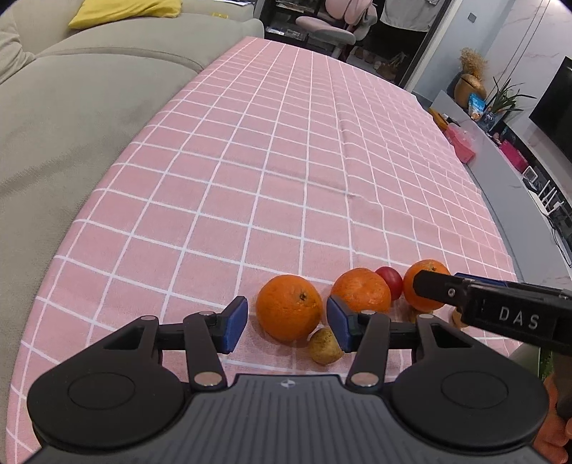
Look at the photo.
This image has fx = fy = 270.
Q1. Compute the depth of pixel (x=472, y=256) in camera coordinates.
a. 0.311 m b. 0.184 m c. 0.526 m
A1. a. 0.311 m

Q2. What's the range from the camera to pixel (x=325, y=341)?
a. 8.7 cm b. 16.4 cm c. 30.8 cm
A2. b. 16.4 cm

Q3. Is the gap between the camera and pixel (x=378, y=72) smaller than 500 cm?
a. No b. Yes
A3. b. Yes

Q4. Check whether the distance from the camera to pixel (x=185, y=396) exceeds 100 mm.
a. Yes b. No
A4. b. No

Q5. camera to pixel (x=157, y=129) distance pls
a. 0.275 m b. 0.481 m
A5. a. 0.275 m

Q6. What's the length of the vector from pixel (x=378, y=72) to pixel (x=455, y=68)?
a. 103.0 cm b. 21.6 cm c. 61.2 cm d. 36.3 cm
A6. a. 103.0 cm

